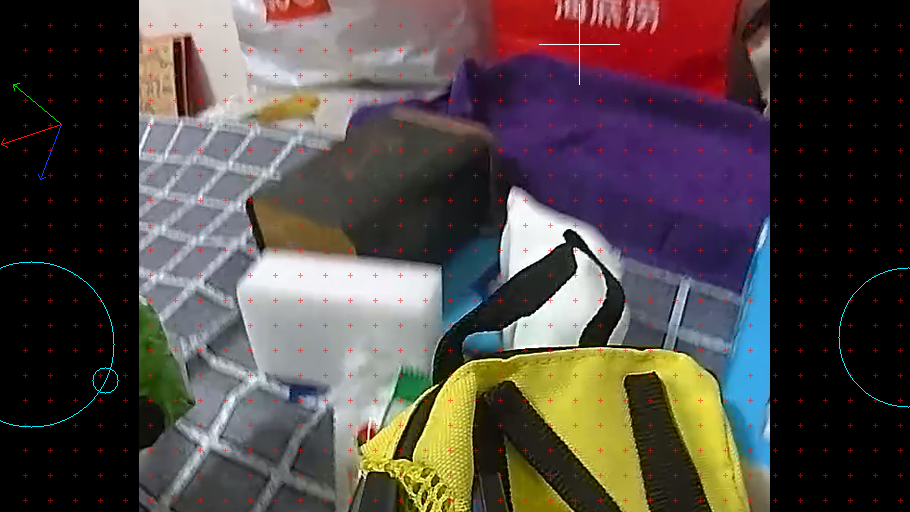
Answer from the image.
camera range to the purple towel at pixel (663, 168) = 40.4 cm.
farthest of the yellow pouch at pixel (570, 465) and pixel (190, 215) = Pixel (190, 215).
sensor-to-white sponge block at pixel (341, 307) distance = 21.8 cm.
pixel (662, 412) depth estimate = 13.6 cm.
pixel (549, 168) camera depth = 33.1 cm.
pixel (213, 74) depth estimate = 85.9 cm.
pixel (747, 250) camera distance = 28.0 cm.
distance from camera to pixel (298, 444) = 22.4 cm.
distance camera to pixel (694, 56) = 45.5 cm.
